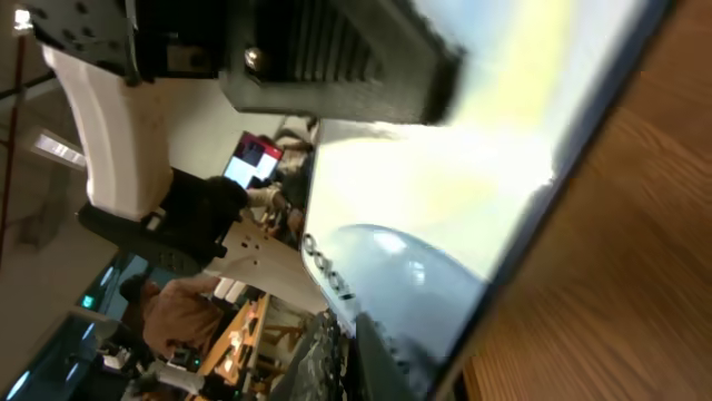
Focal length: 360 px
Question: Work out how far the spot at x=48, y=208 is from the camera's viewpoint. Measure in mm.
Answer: 3763 mm

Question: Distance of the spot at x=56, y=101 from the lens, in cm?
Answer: 325.2 cm

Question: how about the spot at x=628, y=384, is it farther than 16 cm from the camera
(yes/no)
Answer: yes

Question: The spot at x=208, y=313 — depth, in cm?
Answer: 249.8 cm

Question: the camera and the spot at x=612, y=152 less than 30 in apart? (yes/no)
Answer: yes

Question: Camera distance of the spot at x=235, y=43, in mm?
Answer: 113 mm

